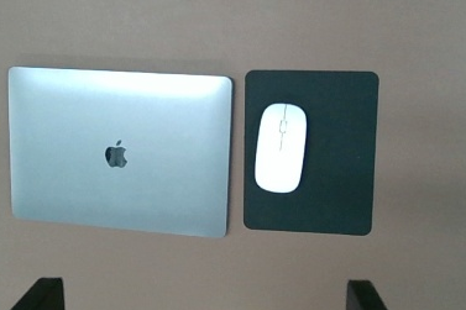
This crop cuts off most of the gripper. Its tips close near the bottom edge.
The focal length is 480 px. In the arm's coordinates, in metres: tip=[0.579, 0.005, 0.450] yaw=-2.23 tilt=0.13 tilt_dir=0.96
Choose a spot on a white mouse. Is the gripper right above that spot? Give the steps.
White mouse: at (284, 125)
Going straight down, the gripper lands at: (274, 139)
Error right in the image ≈ 0.012 m
Error up in the image ≈ 0.018 m
Image right, in the arm's axes = (cos(yaw), sin(yaw)) = (cos(-2.23), sin(-2.23)) = (-0.612, -0.790)
Image up, in the arm's axes = (-sin(yaw), cos(yaw)) = (0.790, -0.612)
Move = error right × image right + error up × image up = 0.012 × (-0.612, -0.790) + 0.018 × (0.790, -0.612) = (0.007, -0.020) m
New position = tip + move = (0.579, 0.005) + (0.007, -0.020) = (0.586, -0.015) m
Length of the move = √(0.007² + (-0.020)²) = 0.021 m
Lined up (within 0.02 m)? 0.021 ≥ 0.02, so no
